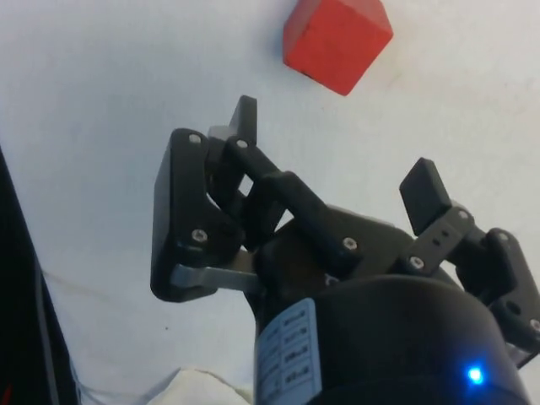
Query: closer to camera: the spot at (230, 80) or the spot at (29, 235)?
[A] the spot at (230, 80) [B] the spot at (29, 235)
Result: A
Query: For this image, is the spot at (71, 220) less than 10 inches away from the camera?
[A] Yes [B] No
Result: B
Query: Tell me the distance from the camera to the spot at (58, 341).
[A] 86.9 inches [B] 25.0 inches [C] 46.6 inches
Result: B
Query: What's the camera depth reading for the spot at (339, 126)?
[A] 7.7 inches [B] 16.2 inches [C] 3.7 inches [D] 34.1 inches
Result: B
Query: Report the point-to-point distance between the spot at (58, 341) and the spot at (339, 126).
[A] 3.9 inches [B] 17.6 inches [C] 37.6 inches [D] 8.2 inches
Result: B
